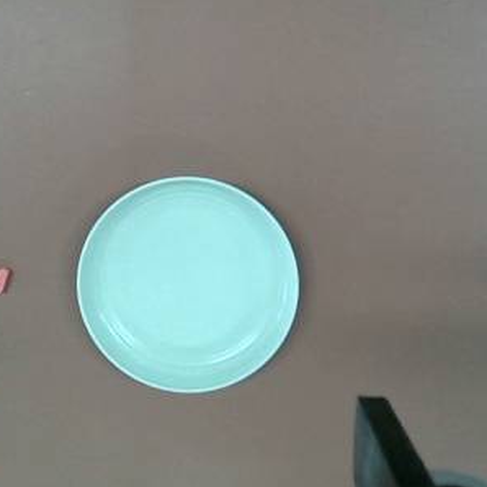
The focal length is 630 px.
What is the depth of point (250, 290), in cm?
57.9
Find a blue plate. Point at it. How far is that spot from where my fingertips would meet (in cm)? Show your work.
Where the fingertips would meet: at (174, 410), depth ~ 16.4 cm
Blue plate: at (188, 275), depth ~ 58.1 cm
Forward = object depth - fingertip depth = 58.1 - 16.4 = 41.7 cm
Right of the fingertips ~ -1.5 cm
Down from the fingertips ~ 2.7 cm
Total distance = sqrt(forward**2 + right**2 + down**2) = sqrt(41.7**2 + (-1.5)**2 + 2.7**2) = 41.8 cm
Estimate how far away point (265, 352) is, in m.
0.569
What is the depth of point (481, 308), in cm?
57.5
